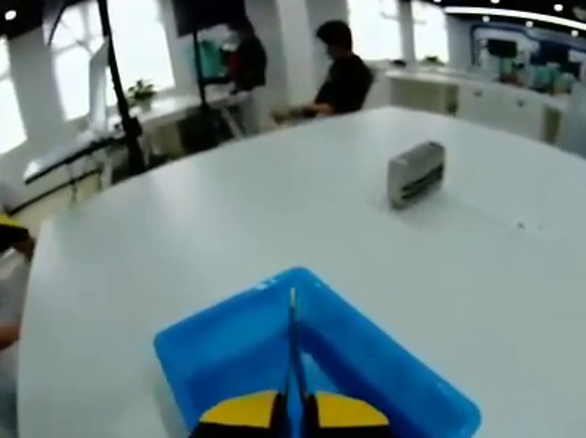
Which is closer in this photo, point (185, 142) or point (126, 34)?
point (185, 142)

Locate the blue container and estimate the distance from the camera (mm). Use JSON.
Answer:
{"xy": [211, 354], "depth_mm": 209}

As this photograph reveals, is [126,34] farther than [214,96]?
Yes

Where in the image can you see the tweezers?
(291, 341)

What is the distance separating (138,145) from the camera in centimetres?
82.3

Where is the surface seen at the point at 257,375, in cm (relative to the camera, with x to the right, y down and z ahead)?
(-2.6, 11.3, 20.6)

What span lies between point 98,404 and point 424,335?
0.890 feet

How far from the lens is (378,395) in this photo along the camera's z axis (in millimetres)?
176

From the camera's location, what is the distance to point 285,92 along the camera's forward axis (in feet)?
14.554

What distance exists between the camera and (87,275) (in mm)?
344

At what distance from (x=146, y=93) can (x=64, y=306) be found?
9.297ft

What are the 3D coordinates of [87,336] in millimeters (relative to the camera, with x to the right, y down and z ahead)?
(-207, 115, 249)

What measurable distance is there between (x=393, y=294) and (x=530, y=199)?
330 millimetres

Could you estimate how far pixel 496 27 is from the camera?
170.44 inches

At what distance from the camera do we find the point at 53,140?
301.3 centimetres

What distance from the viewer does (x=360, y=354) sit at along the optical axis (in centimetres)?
18.6

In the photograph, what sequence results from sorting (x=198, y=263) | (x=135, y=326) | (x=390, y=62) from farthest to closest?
(x=390, y=62) → (x=198, y=263) → (x=135, y=326)

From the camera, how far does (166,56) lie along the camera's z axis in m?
3.487

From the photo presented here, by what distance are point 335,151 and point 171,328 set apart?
53.1cm
